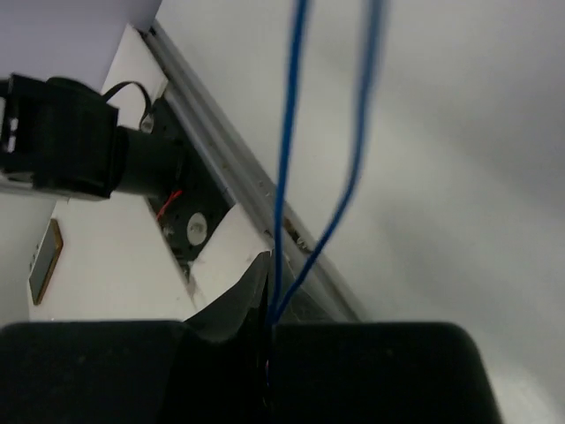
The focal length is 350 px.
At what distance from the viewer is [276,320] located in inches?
3.09

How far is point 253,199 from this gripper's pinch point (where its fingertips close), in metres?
0.14

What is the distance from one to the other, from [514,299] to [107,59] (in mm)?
590

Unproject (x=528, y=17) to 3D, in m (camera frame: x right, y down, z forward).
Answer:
(0.114, -0.092, 0.161)

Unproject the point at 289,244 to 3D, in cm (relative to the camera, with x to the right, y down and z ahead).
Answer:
(0.4, 2.1, 25.3)

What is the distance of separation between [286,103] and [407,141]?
102mm

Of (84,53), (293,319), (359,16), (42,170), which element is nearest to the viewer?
(293,319)

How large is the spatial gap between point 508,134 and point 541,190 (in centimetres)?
3.0

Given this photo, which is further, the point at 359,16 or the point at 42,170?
the point at 42,170

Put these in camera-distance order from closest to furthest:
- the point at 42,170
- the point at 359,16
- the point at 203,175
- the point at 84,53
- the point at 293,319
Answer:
the point at 293,319 → the point at 359,16 → the point at 42,170 → the point at 203,175 → the point at 84,53

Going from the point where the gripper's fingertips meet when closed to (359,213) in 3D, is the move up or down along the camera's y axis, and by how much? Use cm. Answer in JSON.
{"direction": "up", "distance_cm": 2.0}

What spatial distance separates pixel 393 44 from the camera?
0.21 metres

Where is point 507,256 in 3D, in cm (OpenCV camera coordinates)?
(10.2, 1.9, 15.8)

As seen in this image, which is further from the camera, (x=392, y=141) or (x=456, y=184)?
(x=392, y=141)

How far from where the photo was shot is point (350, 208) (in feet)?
0.72

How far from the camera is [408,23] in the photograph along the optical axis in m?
0.20

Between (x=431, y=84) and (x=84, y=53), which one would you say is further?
(x=84, y=53)

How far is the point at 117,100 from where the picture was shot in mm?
505

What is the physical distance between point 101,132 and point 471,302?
0.924ft

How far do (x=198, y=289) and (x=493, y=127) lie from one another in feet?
0.87

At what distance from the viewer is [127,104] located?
1.565ft

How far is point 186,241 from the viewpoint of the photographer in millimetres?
344

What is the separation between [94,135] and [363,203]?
0.699 ft

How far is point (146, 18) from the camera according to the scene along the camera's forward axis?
50.5cm

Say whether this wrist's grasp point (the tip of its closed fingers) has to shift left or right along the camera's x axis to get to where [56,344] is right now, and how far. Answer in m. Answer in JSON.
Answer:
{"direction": "left", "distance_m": 0.016}

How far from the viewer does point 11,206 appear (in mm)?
647

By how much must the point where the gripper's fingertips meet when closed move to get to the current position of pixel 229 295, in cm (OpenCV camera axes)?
(-1.0, 0.3, -5.3)
